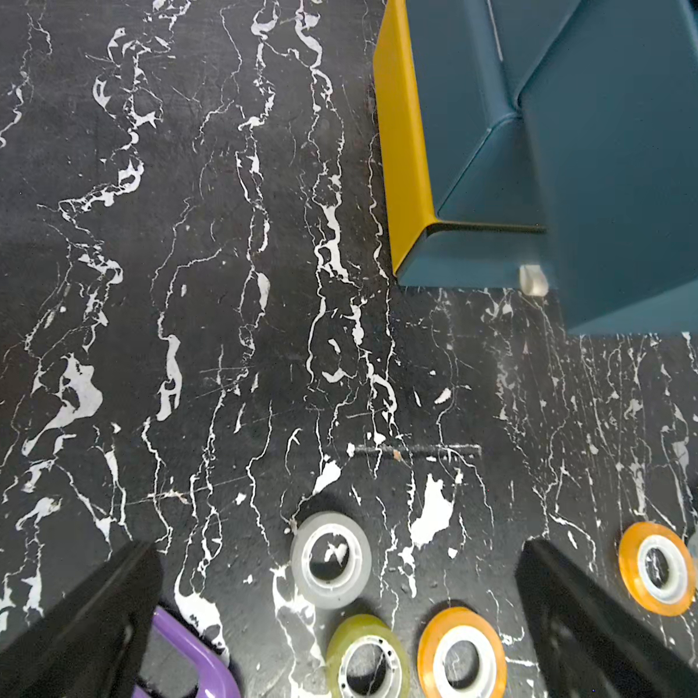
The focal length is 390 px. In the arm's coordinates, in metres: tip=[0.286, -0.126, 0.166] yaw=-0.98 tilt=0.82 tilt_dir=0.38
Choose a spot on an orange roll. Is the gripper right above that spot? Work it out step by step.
Orange roll: pixel (666, 599)
Where the gripper would land: (288, 513)
Gap right in the picture ≈ 0.257 m
Gap up in the picture ≈ -0.055 m
Picture right, in the arm's axes = (cos(yaw), sin(yaw)) = (cos(-0.98), sin(-0.98)) = (0.557, -0.830)
Picture up, in the arm's axes = (-sin(yaw), cos(yaw)) = (0.830, 0.557)
Move = gap right · picture right + gap up · picture up = 0.257 · (0.557, -0.830) + (-0.055) · (0.830, 0.557) = (0.097, -0.244) m
New position = tip + move = (0.286, -0.126) + (0.097, -0.244) = (0.383, -0.370) m
Distance to move = √(0.097² + (-0.244)²) = 0.263 m
Lined up (within 0.02 m)? 0.263 ≥ 0.02, so no
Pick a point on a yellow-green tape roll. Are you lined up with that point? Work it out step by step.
Yellow-green tape roll: pixel (363, 631)
Where the gripper would land: (288, 513)
Gap right in the picture ≈ 0.042 m
Gap up in the picture ≈ -0.057 m
Picture right, in the arm's axes = (cos(yaw), sin(yaw)) = (cos(-0.98), sin(-0.98)) = (0.557, -0.830)
Picture up, in the arm's axes = (-sin(yaw), cos(yaw)) = (0.830, 0.557)
Move = gap right · picture right + gap up · picture up = 0.042 · (0.557, -0.830) + (-0.057) · (0.830, 0.557) = (-0.024, -0.067) m
New position = tip + move = (0.286, -0.126) + (-0.024, -0.067) = (0.262, -0.193) m
Distance to move = √((-0.024)² + (-0.067)²) = 0.071 m
Lined up (within 0.02 m)? 0.071 ≥ 0.02, so no
